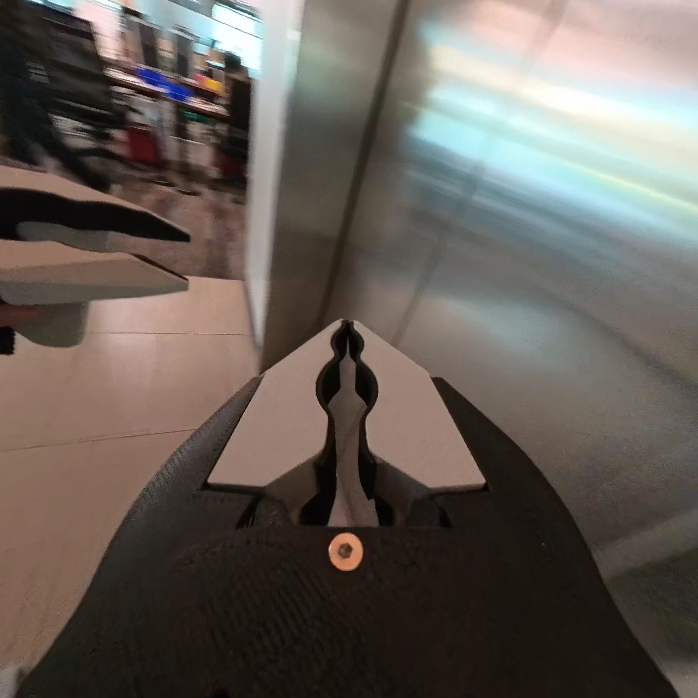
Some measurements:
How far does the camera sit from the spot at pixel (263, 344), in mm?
1391 mm
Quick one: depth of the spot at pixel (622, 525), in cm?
36.9 cm
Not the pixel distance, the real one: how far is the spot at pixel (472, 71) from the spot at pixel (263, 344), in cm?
116.5 cm
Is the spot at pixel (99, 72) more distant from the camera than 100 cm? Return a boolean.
true
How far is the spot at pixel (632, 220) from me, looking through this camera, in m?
0.356 m
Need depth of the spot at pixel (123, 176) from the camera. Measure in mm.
2979 mm
